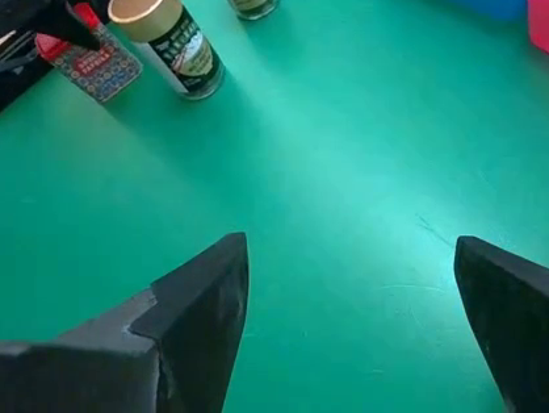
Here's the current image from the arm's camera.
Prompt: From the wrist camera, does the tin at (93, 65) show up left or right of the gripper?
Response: Left

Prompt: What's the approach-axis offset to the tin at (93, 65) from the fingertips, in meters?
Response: 0.374 meters

